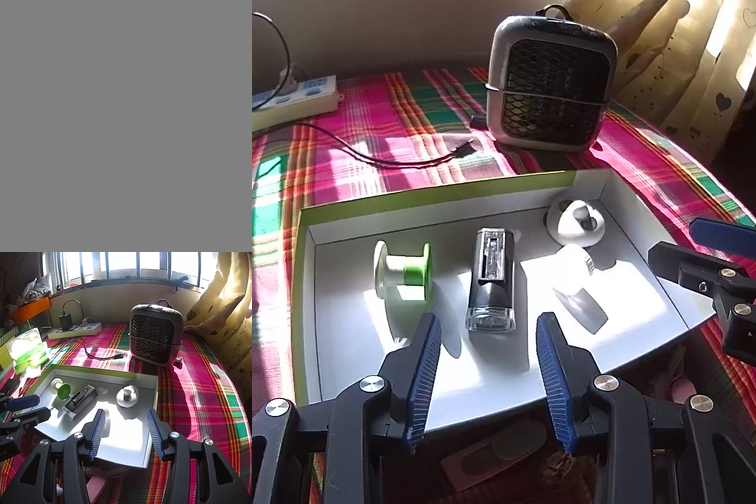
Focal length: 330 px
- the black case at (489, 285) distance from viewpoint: 178 millimetres.
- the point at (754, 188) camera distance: 768 millimetres.
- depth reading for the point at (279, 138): 285 millimetres.
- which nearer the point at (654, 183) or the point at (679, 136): The point at (654, 183).
